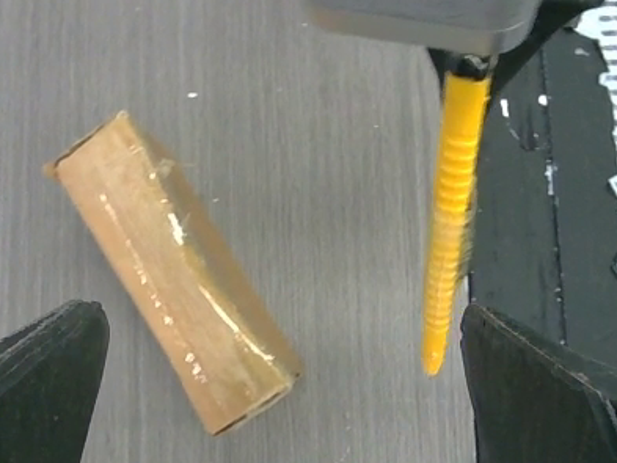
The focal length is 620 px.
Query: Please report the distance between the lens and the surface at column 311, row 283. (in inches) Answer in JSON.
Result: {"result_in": 16.8}
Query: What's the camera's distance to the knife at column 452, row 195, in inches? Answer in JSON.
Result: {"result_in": 6.1}
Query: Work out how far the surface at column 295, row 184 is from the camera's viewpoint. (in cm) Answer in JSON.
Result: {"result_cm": 43.8}
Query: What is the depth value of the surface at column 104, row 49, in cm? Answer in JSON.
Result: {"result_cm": 46.2}
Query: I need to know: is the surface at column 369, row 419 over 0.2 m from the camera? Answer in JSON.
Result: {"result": true}
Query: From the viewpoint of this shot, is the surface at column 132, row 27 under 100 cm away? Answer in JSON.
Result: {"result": true}
